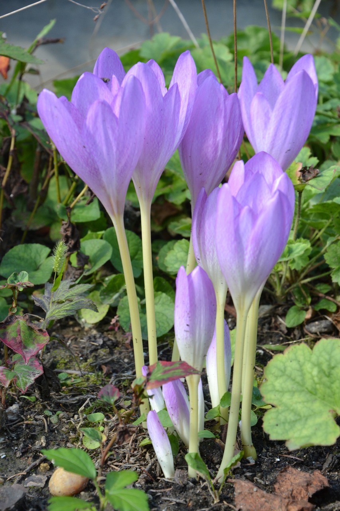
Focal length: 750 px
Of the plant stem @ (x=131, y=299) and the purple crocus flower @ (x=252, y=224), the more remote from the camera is the plant stem.
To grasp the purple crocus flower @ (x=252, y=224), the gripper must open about 3 centimetres.
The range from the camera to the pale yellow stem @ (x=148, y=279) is 34 centimetres.
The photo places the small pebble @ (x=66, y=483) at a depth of 33 centimetres.
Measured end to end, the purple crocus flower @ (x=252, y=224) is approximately 6 centimetres.
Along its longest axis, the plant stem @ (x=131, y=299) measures 9 centimetres.
